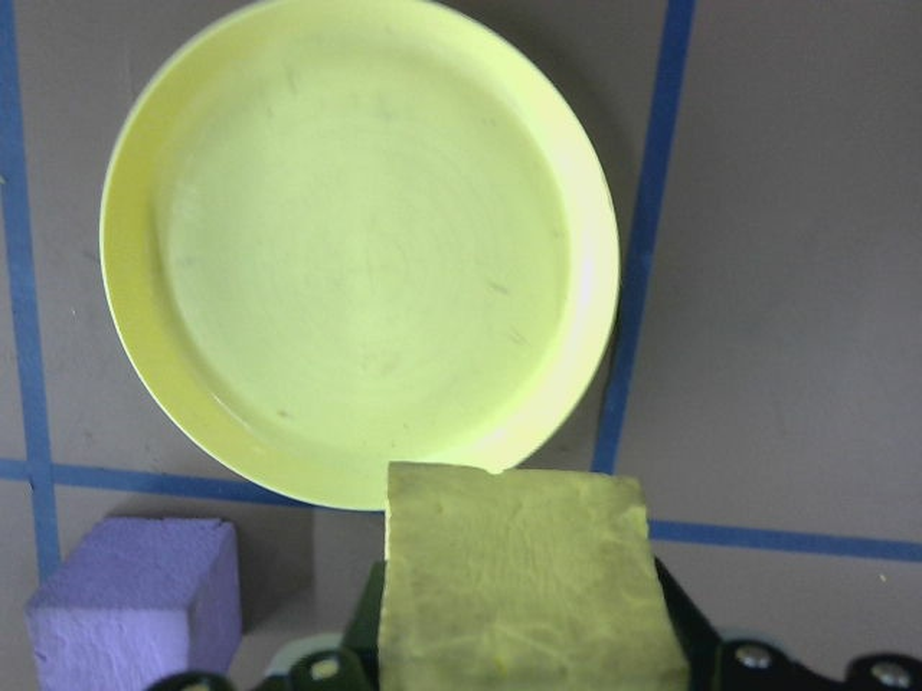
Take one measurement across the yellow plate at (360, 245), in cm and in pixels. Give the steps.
Physical size ≈ 18.4 cm
Edge pixels: (101, 255), (618, 255)
Size in pixels = 618 - 101 = 517 px
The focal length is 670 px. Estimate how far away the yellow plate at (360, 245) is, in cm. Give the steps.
Depth = focal length × physical size / size in pixels = 670 × 18.4 / 517 = 23.8 cm
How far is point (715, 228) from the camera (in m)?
0.26
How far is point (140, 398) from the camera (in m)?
0.27
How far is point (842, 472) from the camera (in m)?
0.29
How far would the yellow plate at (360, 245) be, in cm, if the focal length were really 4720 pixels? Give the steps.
Depth = focal length × physical size / size in pixels = 4720 × 18.4 / 517 = 168.0 cm
